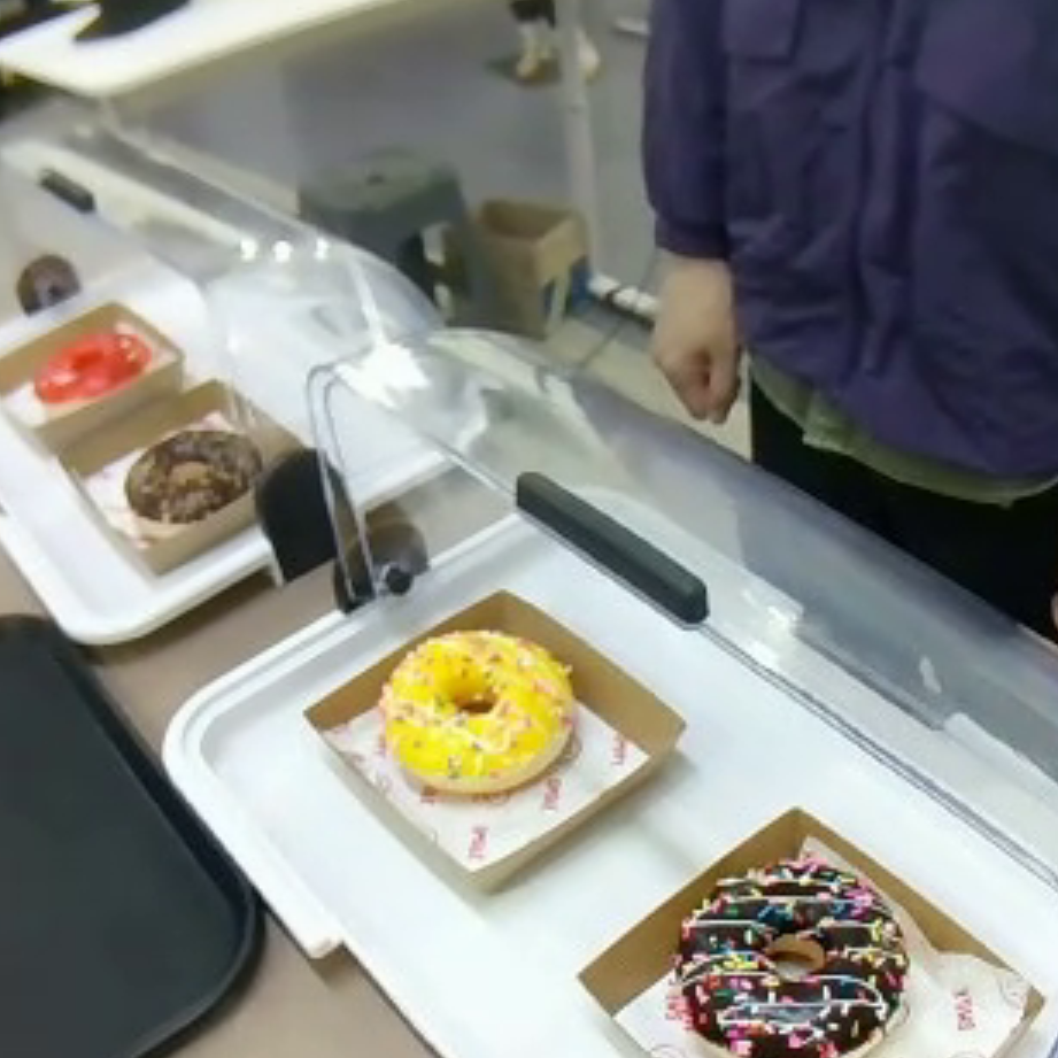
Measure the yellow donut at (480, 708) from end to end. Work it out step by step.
Real span ~ 9.1 cm
Endpoints: (384, 713), (573, 713)
Span in the image = 573 - 384 = 189 px
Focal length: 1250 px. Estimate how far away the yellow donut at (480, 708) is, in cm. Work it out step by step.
Distance from the camera = focal length * real span / span in the image = 1250 * 9.1 / 189 = 60.2 cm
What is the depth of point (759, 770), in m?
0.59
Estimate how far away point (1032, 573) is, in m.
0.82
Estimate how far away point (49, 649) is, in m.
0.71
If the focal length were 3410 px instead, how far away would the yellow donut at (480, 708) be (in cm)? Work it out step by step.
Distance from the camera = focal length * real span / span in the image = 3410 * 9.1 / 189 = 164.2 cm
